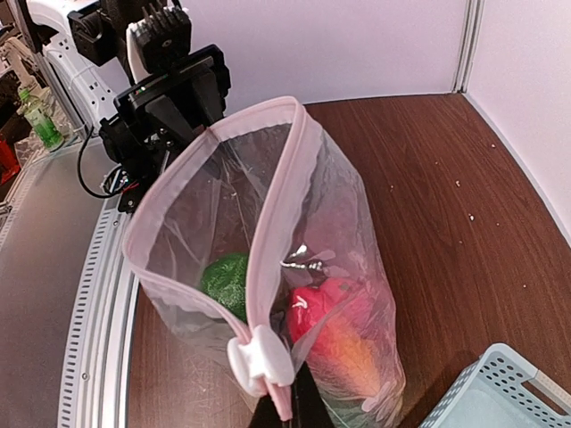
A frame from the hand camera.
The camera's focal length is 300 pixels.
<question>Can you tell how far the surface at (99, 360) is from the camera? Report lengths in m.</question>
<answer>0.337 m</answer>
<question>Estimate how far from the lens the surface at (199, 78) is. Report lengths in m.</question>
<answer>0.214 m</answer>
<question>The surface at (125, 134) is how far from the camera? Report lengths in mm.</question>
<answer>446 mm</answer>
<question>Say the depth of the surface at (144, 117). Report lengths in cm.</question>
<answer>21.0 cm</answer>
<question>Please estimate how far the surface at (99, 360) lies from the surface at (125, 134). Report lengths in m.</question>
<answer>0.360 m</answer>
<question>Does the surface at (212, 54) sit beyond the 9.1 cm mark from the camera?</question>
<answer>yes</answer>
